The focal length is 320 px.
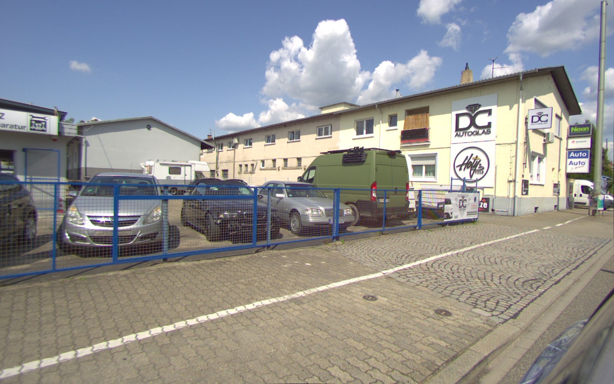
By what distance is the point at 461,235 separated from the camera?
9.32m

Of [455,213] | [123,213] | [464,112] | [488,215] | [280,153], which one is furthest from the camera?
[280,153]

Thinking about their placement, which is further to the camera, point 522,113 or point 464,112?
point 464,112

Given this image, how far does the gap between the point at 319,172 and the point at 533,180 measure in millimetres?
13327

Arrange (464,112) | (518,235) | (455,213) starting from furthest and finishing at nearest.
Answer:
(464,112) > (455,213) > (518,235)

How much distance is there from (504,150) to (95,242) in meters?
19.2

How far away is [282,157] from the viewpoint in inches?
1288

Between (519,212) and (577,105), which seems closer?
(519,212)

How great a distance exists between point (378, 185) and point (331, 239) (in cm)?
313

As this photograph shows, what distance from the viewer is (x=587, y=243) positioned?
29.3 ft

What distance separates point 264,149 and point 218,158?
11.4 meters

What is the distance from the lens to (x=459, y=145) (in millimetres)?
19163

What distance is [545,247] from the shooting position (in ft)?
25.8

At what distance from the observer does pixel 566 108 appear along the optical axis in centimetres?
2218

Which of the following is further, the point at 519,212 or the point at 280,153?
the point at 280,153

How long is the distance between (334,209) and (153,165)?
21.6m

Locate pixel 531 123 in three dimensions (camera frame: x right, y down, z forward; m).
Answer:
(11.94, -3.27, 16.59)

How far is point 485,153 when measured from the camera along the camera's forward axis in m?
18.0

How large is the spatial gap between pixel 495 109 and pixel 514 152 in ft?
8.28

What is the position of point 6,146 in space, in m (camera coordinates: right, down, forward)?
(-9.96, -1.36, 10.65)

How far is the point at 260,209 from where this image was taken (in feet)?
23.3

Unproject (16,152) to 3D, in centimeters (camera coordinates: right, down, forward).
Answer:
(-987, -118, 1095)

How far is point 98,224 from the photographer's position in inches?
210
